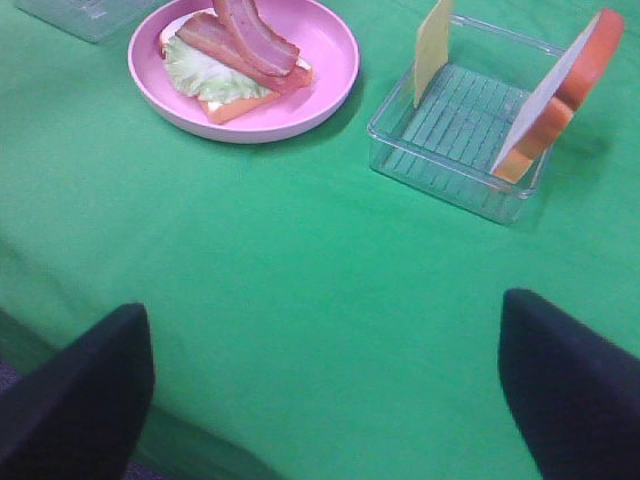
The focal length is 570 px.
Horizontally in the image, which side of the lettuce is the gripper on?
Right
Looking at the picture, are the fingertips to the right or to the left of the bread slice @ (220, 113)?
Right
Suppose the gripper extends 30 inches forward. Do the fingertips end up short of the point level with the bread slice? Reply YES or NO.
NO
